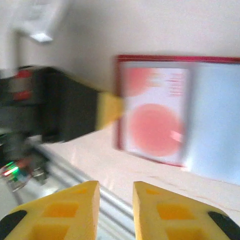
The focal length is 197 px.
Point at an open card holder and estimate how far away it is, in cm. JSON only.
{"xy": [194, 120], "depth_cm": 16.1}
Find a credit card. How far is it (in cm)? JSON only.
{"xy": [154, 117], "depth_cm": 18.5}
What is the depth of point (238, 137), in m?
0.15
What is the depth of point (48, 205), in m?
0.07
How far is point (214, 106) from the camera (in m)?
0.15
